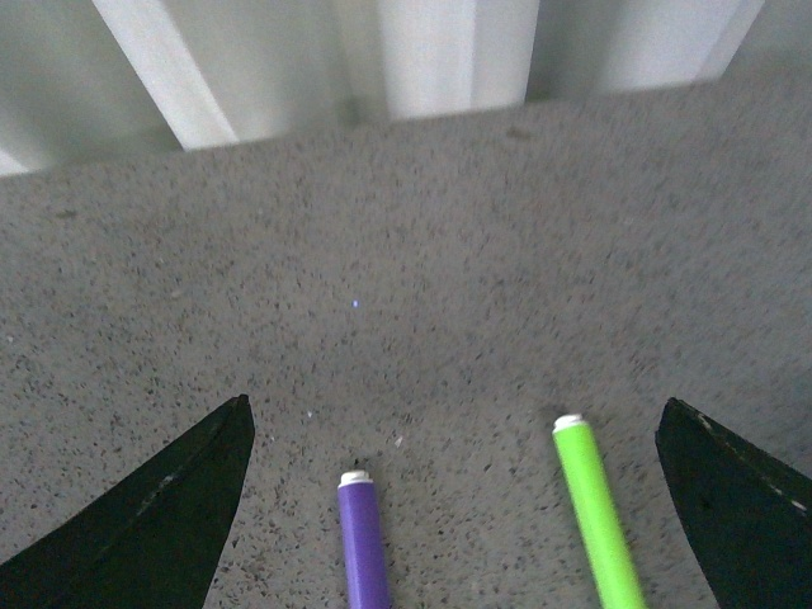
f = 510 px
**Keeping the green marker @ (613, 571) visible while masking the purple pen @ (368, 589), from which side of the image should a card slide in: right or left?**
left

**To spot the green marker @ (613, 571) near the beginning of an edge-to-edge sweep of the photo, should the sweep begin at the left or right edge?**
right

